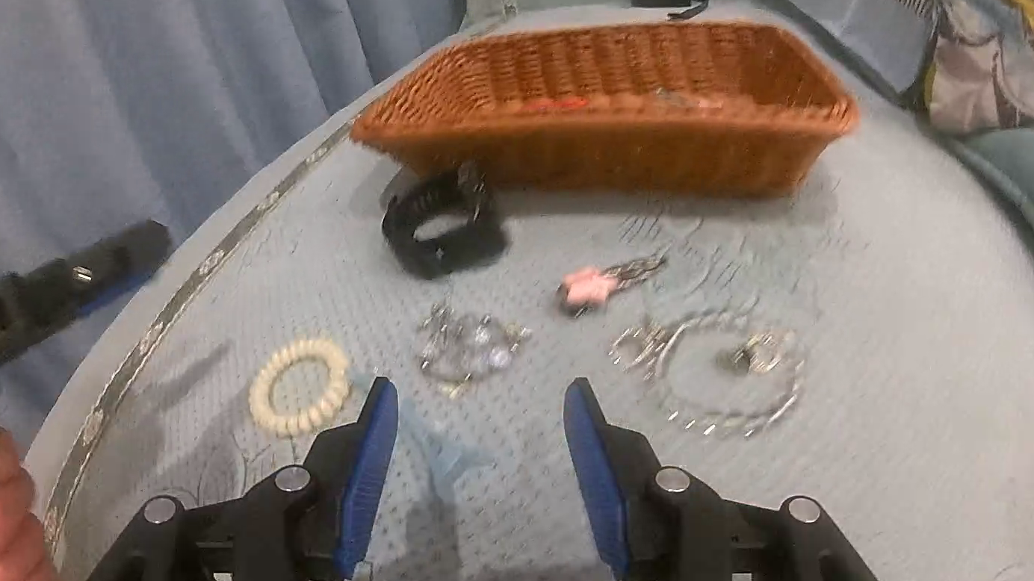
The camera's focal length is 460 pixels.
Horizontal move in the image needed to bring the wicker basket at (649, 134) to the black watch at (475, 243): left.
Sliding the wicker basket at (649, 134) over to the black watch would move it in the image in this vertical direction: down.
